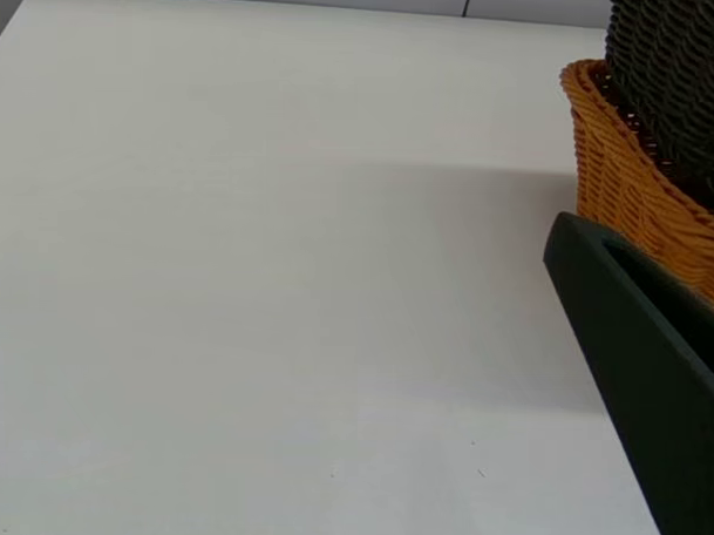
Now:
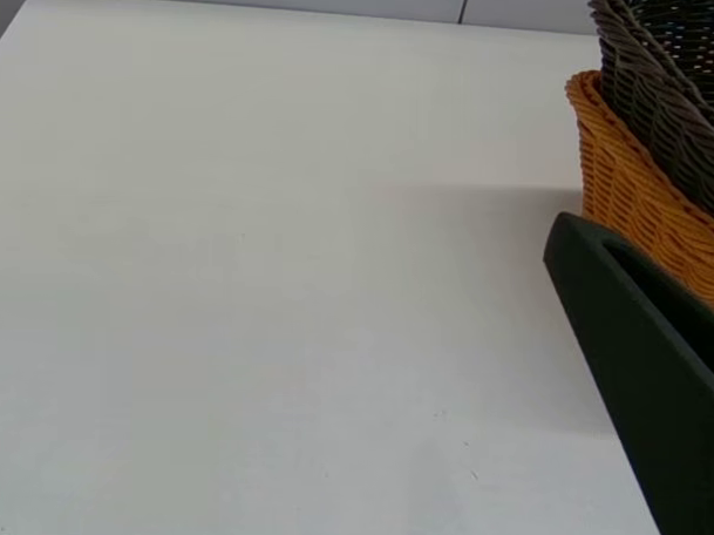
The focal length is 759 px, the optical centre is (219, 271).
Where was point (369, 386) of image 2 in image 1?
[370, 384]
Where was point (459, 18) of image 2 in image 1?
[462, 10]
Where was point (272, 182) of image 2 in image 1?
[272, 179]
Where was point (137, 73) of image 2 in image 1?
[137, 69]
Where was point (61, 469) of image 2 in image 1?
[62, 469]
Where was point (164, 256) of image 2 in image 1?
[164, 254]
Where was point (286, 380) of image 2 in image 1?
[287, 379]
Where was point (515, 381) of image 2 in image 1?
[516, 379]
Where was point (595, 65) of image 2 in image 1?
[596, 58]
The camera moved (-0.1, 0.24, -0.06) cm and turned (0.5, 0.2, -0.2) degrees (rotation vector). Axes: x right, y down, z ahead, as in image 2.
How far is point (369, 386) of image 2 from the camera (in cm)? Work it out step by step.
In image 1: (370, 384)
Lens distortion: small
Without the rotation = (370, 384) rotated by (-0.5, -0.2, 0.2) degrees = (367, 391)
Shift in y = 391 − 386 = 5 px, too small to triangulate
Depth ≈ 37.6 cm
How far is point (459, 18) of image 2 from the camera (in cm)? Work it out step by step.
In image 1: (462, 10)
Lens distortion: small
Without the rotation = (462, 10) rotated by (-0.5, -0.2, 0.2) degrees = (459, 19)
Shift in y = 19 − 18 = 1 px, too small to triangulate
Depth ≈ 72.1 cm
